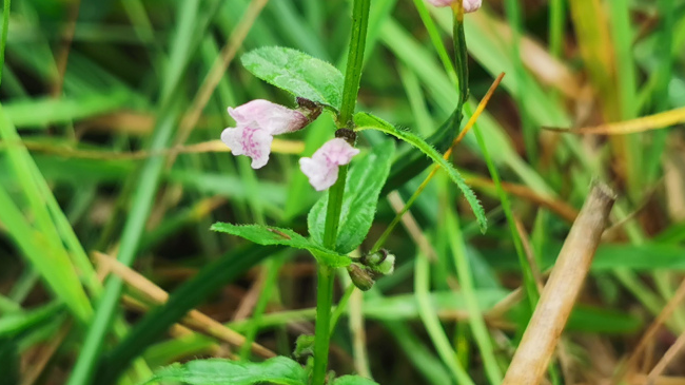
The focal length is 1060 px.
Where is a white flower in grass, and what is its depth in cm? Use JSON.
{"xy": [262, 128], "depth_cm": 15.8}
